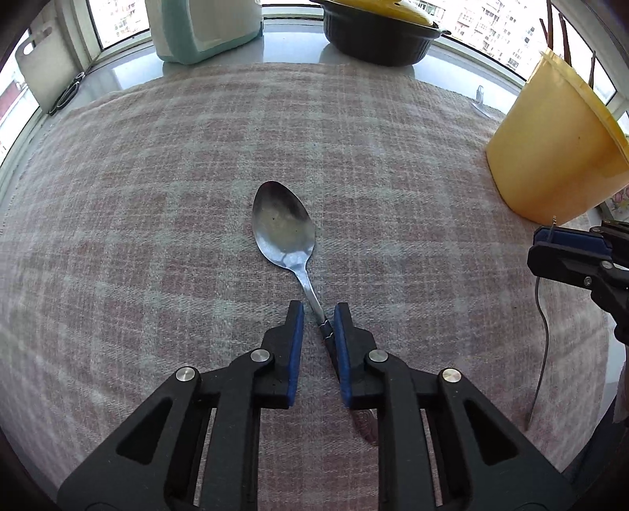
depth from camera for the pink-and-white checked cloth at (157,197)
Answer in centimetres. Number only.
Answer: 14.3
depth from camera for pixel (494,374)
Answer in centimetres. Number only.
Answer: 11.7
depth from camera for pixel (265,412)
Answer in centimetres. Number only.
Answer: 10.4
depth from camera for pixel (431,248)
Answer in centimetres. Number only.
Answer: 14.6
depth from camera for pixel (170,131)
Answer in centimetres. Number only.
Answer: 16.7
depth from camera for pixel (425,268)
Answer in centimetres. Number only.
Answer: 14.1
